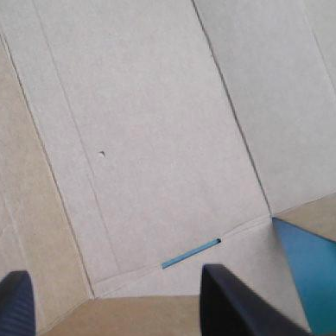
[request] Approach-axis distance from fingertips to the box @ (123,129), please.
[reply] About 0.216m.
